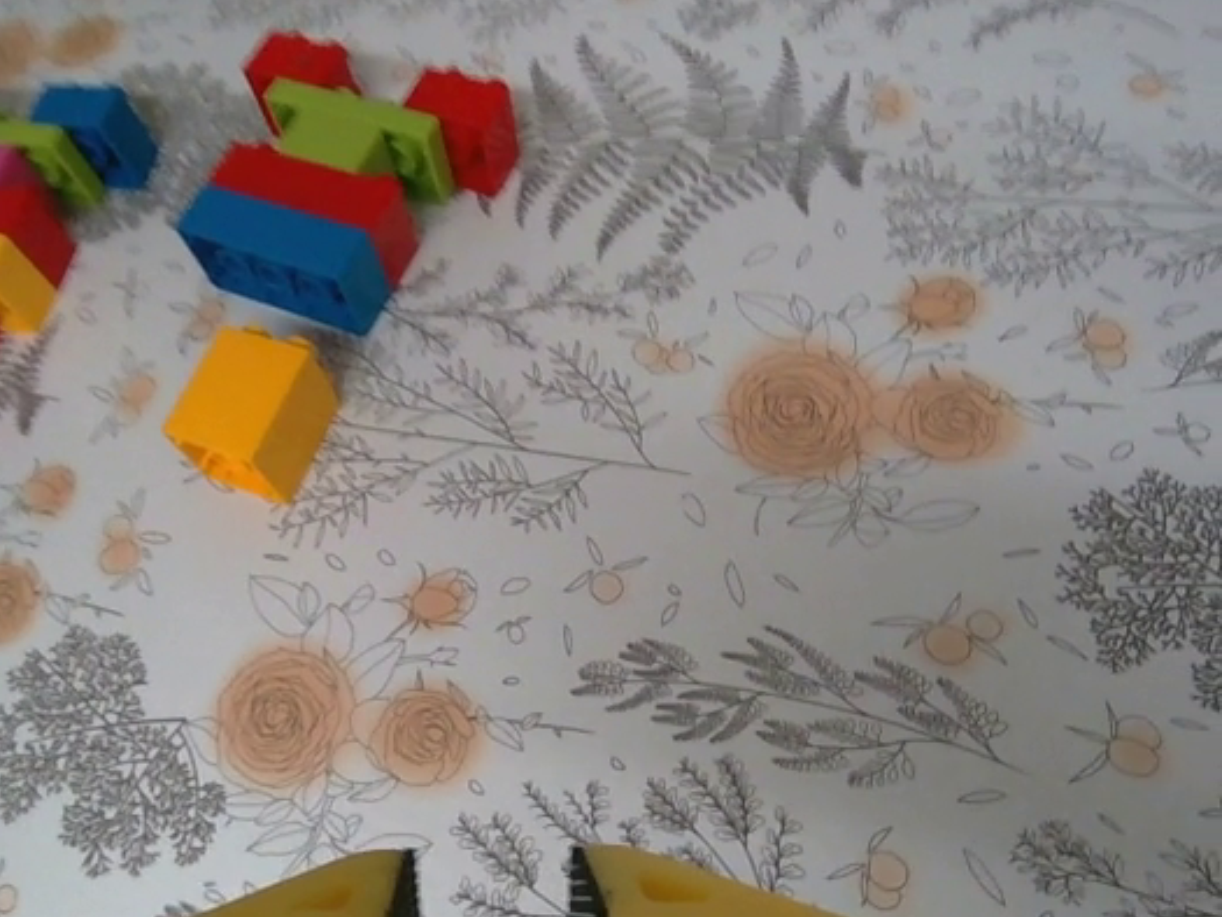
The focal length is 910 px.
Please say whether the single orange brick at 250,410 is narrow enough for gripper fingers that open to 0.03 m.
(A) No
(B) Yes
A
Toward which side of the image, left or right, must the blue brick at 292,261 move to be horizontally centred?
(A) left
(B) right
B
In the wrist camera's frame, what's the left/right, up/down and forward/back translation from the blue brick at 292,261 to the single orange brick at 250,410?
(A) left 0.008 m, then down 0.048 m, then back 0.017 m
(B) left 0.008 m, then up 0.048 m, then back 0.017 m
A
